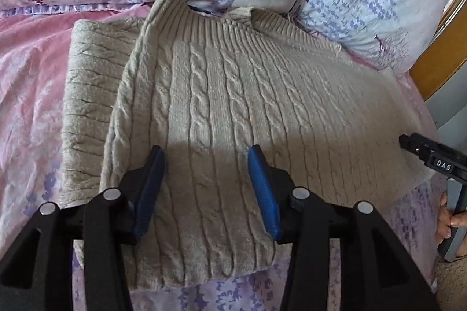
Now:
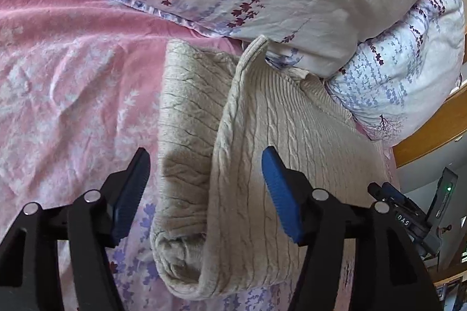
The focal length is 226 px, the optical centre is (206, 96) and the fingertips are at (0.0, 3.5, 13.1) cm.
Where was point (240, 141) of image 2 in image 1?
[146, 97]
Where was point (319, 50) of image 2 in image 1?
out of view
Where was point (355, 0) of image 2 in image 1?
out of view
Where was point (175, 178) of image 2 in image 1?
[71, 150]
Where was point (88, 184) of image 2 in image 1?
[9, 171]
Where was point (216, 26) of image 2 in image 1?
out of view
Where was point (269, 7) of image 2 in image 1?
out of view
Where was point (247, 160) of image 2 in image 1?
[162, 118]
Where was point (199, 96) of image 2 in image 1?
[97, 63]
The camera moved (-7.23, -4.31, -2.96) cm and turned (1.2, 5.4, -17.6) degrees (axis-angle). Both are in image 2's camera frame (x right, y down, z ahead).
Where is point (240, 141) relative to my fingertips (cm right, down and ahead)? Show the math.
In image 1: (146, 97)
Lens distortion: small
Corrected for the turn = (146, 97) rotated by (-1.2, -5.4, 17.6) degrees = (125, 80)
Disparity in x = 125 - 240 = -115 px
Pixels from centre = 125 - 206 = -81 px
Depth = (focal length × move right - pixels from centre × move ahead) / disparity = (226 × (-7.23) - (-81) × (-2.96)) / (-115) = (-1633.98 - 239.76) / (-115) = -1873.74 / (-115) = 16.3 cm
Right of the camera = (x - centre x) × depth / focal length = (240 - 206) × 16.3 / 226 = 2.5 cm
Down from the camera = (y - centre y) × depth / focal length = (141 - 96) × 16.3 / 226 = 3.2 cm
From the fingertips = (right, down, depth) - fingertips = (2.5, 3.2, 16.3) - (0.0, 3.5, 13.1) = (2.5, -0.3, 3.2) cm
If I closed now, would that point be between the fingertips? no
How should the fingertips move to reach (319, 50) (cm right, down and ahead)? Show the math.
In image 1: out of view, so can't triangulate
Estimated depth ≈ 22.6 cm
Right of the camera ≈ 12.6 cm
Down from the camera ≈ -5.1 cm
From the fingertips = (right, down, depth) - fingertips = (12.6, -5.1, 22.6) - (0.0, 3.5, 13.1) = (12.6, -8.6, 9.5) cm
If I closed now, would that point be between the fingertips? no
